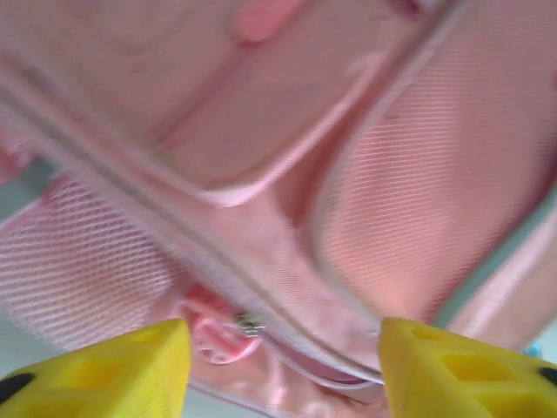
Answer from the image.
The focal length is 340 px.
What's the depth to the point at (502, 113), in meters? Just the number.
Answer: 0.178
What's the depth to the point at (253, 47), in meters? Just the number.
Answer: 0.132
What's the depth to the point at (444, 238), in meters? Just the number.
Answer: 0.161
